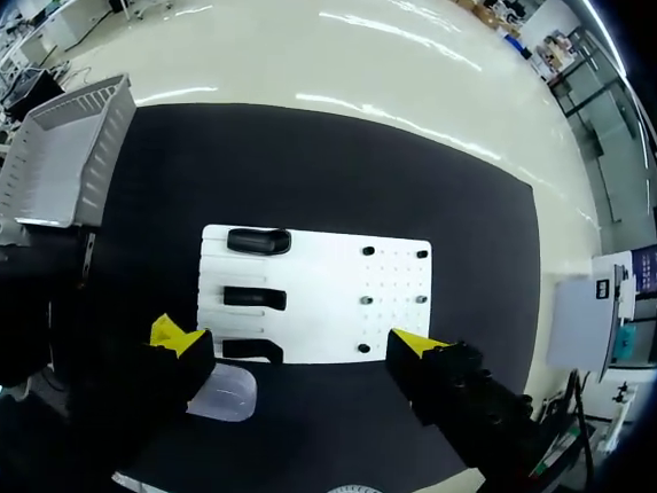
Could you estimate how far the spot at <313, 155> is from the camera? The spot at <313, 155> sits about 12.1 in away.
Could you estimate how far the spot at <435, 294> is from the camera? The spot at <435, 294> sits about 12.5 in away.
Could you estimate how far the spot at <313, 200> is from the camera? The spot at <313, 200> sits about 11.7 in away.
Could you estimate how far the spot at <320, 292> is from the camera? The spot at <320, 292> sits about 10.9 in away.
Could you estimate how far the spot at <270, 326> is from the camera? The spot at <270, 326> sits about 10.2 in away.
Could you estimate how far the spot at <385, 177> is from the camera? The spot at <385, 177> sits about 12.9 in away.
